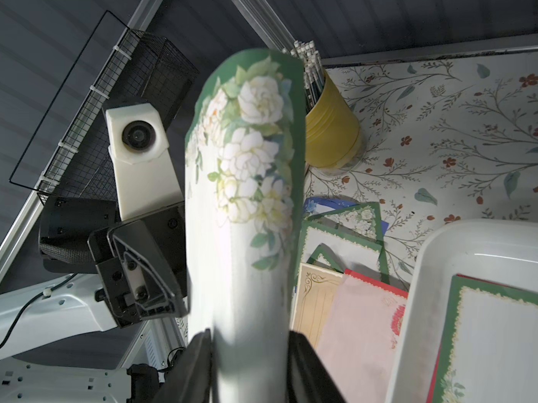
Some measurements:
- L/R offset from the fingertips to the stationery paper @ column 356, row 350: 13.2 centimeters to the right
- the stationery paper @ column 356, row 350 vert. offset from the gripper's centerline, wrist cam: 22.1 centimeters down
